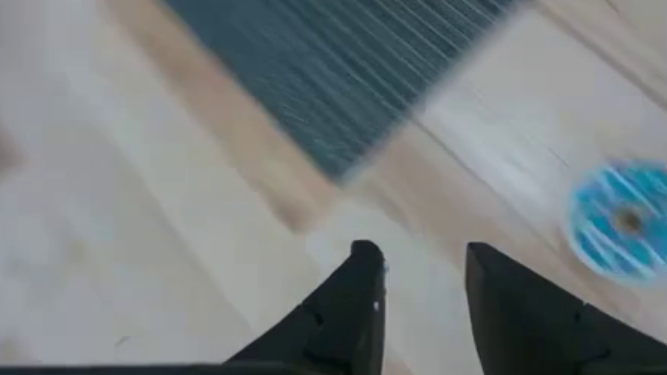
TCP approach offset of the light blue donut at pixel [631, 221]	7cm.
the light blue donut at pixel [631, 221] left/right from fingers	Right by 9cm.
